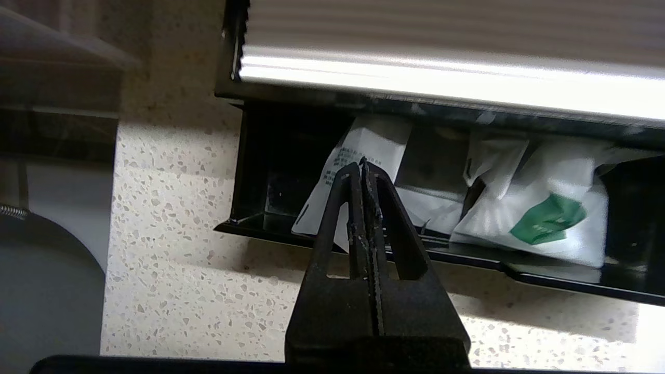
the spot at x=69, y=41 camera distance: 17.4 centimeters
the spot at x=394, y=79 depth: 12.9 centimeters
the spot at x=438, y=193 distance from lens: 17.4 centimeters
